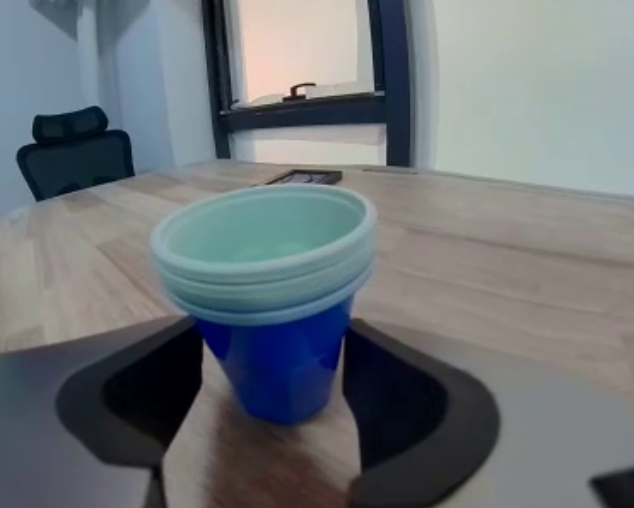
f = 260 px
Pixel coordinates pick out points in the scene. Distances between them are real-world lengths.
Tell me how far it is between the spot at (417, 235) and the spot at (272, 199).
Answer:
21.2 cm
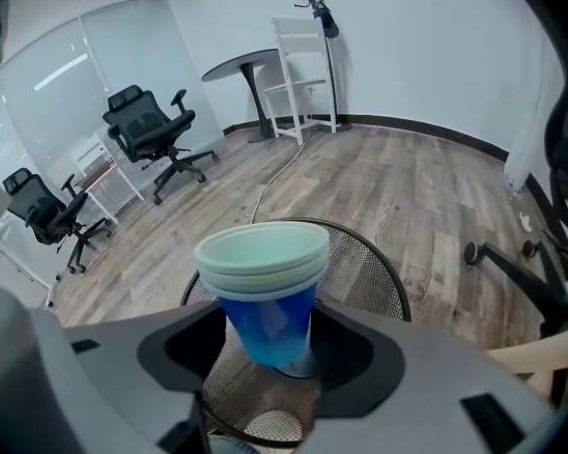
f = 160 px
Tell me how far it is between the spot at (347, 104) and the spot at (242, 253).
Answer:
169.3 cm
